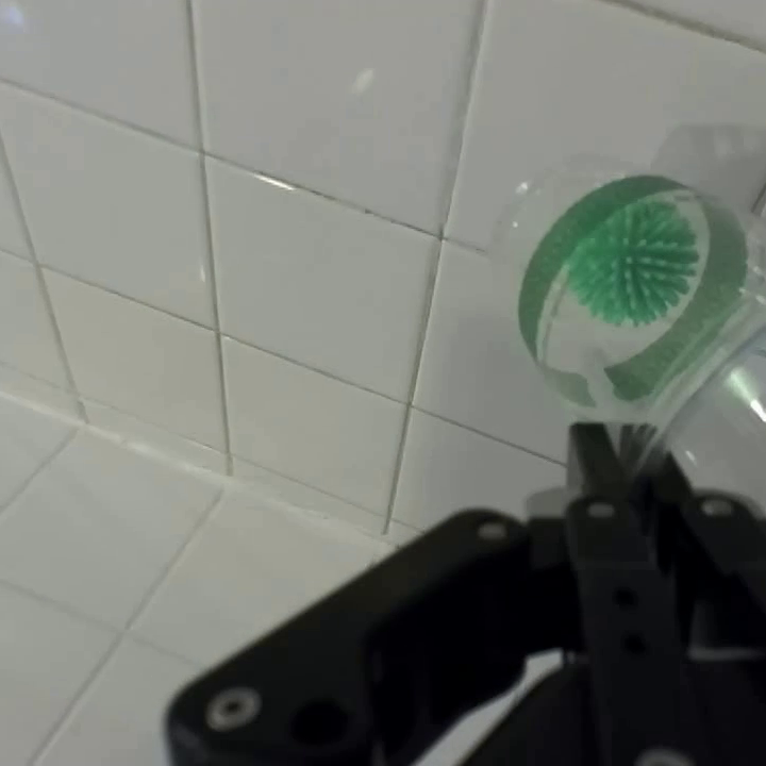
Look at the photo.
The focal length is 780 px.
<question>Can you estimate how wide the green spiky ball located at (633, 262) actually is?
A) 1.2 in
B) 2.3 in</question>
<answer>A</answer>
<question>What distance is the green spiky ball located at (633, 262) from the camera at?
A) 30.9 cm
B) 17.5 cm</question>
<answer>B</answer>
